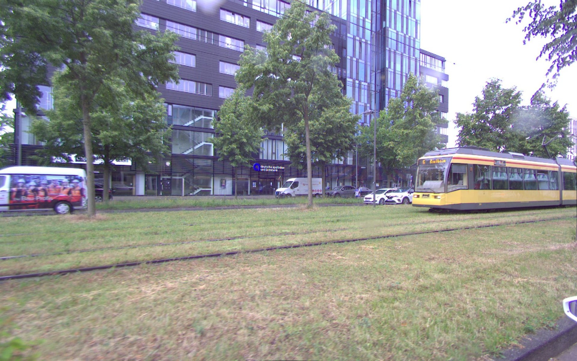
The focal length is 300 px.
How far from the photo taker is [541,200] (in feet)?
63.3

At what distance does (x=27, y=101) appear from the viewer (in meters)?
11.4

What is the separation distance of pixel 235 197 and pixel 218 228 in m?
14.3

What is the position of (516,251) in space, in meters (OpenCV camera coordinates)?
(4.28, 1.26, 5.62)

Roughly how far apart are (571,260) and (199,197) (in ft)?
66.9

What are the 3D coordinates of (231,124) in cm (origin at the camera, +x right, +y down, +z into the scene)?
(-508, -483, 2548)

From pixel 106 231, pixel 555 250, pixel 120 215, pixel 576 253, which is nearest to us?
pixel 576 253

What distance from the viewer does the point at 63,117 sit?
59.3 feet

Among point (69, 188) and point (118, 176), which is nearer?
point (69, 188)

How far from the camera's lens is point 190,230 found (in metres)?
7.92

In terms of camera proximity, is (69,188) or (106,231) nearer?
(106,231)

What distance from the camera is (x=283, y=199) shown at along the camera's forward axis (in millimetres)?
24810

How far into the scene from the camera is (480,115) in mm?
26701

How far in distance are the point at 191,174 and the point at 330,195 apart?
19.8 metres

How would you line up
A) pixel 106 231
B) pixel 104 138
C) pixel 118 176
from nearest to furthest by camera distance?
pixel 106 231 < pixel 104 138 < pixel 118 176

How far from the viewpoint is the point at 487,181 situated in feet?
52.4

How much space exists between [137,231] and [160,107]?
15.5 meters

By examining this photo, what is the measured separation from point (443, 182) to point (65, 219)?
659 inches

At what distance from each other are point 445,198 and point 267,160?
29939 mm

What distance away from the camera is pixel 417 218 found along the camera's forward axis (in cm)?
1183

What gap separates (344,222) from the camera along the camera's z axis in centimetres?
995

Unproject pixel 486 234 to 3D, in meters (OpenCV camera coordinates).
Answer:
(5.51, 1.40, 8.33)

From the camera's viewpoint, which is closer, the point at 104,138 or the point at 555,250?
the point at 555,250
